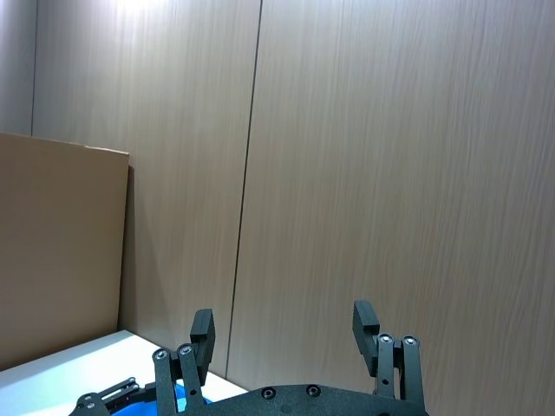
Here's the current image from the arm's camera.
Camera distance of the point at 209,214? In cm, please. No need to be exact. Around 82 cm.
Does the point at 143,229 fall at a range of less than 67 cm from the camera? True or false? false
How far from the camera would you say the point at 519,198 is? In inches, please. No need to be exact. Maybe 20 in.
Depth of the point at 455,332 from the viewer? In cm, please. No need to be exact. Roughly 55 cm from the viewpoint.
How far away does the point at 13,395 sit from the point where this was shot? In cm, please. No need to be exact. The camera is 67 cm from the point at 13,395.
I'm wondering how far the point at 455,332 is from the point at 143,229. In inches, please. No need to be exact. About 31 in, straight-line.
